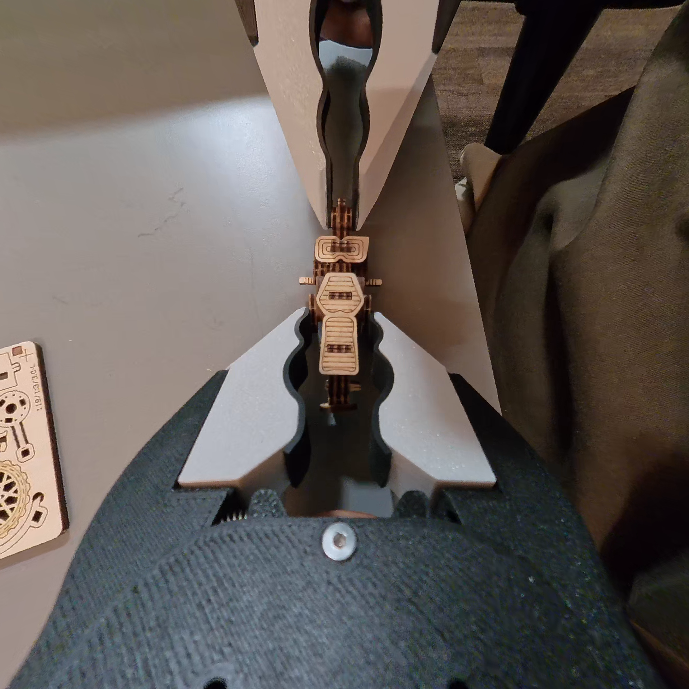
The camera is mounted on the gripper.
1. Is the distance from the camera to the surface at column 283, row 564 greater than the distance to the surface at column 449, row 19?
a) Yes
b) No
b
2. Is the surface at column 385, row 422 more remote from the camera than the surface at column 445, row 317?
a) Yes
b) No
b
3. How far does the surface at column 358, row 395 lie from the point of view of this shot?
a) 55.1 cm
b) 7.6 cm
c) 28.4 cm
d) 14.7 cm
d
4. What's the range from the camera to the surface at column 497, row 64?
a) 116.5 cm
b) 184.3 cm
a
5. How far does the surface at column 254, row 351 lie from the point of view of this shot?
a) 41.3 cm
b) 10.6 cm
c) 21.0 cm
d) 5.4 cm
b
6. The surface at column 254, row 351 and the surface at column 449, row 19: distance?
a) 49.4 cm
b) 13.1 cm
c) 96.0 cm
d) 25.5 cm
b
